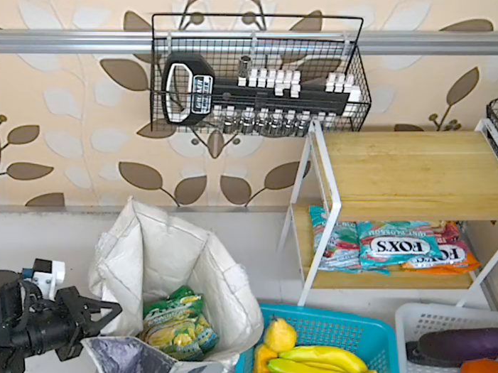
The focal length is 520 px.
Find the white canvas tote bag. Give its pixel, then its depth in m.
(190, 311), 0.912 m
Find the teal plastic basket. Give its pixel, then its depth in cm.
(370, 333), 91.2 cm
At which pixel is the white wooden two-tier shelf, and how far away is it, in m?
(371, 209), 0.775 m
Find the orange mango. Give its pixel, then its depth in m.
(263, 353), 0.939 m
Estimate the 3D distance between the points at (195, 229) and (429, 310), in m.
0.46
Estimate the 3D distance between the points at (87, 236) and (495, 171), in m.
0.66
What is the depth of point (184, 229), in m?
0.85
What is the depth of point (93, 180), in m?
1.20
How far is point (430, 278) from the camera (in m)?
0.90
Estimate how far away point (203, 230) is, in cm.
83.1
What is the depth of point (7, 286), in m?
0.64
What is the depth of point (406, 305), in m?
0.94
